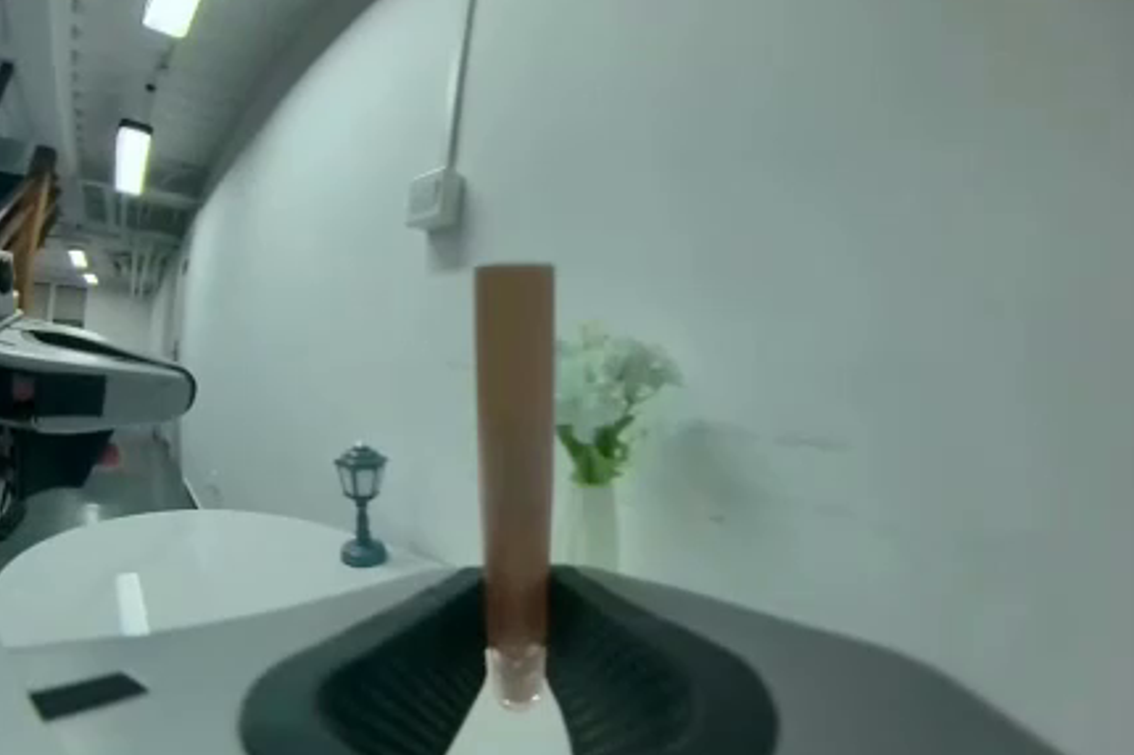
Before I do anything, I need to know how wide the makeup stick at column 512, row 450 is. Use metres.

0.017 metres.

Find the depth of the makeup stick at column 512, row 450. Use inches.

3.4 inches.

